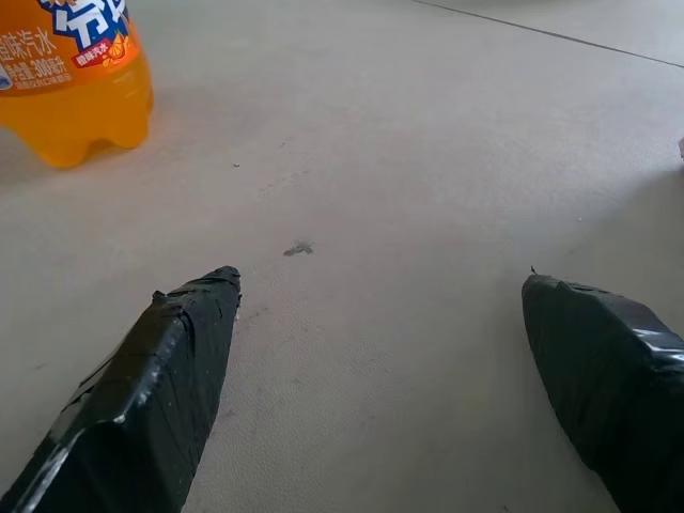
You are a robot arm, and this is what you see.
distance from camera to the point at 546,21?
243 mm
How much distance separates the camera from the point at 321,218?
134 mm
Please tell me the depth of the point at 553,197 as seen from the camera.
136 mm
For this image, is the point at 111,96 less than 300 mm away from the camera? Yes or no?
yes
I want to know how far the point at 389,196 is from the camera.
140 mm
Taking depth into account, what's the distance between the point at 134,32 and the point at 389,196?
119 mm
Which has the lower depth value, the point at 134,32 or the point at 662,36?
the point at 134,32
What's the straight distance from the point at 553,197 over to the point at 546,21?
167 mm
